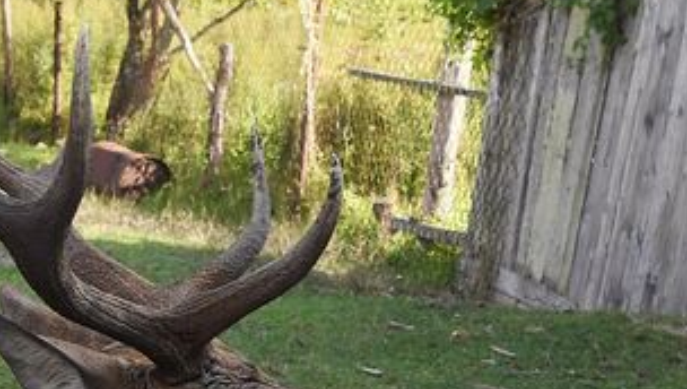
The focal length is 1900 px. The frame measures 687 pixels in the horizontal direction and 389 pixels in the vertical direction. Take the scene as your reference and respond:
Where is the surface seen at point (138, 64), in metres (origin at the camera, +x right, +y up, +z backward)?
(-2.57, 1.63, -24.28)

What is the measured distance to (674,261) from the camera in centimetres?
1229

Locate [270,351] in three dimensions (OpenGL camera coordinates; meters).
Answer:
(-0.44, -0.95, -11.48)

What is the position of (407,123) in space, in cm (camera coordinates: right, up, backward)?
(71, 79, -2103)

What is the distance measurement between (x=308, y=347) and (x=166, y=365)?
7.26 meters

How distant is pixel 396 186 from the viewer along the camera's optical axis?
67.8 feet

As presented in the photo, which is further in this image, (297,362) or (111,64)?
(111,64)

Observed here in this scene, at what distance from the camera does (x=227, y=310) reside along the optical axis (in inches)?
171

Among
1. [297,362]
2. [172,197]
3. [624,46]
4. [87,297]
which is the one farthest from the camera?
[172,197]

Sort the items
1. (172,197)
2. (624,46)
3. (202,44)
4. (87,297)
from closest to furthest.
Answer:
(87,297)
(624,46)
(172,197)
(202,44)

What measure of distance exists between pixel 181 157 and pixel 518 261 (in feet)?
26.2

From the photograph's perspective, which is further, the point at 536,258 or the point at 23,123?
the point at 23,123

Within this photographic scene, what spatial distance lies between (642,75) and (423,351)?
2.83 metres

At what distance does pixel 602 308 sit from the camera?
44.1 feet

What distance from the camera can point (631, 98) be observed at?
43.7 ft

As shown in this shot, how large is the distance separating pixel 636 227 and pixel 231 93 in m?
10.8

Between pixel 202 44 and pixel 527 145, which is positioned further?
pixel 202 44

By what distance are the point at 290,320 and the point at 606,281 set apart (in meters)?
2.44

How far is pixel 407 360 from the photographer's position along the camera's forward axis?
11293 mm

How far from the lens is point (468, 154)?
783 inches

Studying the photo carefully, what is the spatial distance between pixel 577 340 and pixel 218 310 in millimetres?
7657

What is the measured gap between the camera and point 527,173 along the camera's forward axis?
15.4 metres

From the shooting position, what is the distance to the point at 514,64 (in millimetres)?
15843
